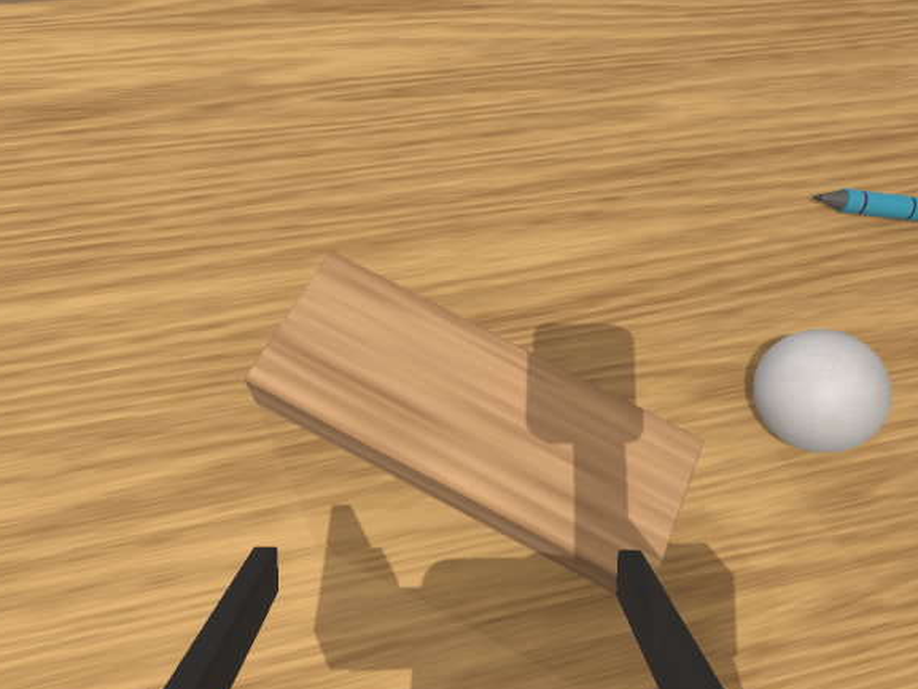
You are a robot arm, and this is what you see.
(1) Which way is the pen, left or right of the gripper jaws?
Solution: Hmm, right.
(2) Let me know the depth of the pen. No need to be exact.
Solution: Maybe 296 millimetres.
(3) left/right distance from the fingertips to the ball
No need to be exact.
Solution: For the ball: 119 millimetres right.
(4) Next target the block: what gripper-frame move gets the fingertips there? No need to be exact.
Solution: Move 8 millimetres right, 23 millimetres up and 49 millimetres forward.
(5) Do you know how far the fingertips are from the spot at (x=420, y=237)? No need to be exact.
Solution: The gap is 138 millimetres.
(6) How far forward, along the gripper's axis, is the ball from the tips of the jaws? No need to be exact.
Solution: That'd be 57 millimetres.
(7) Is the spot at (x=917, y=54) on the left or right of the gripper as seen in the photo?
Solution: Right.
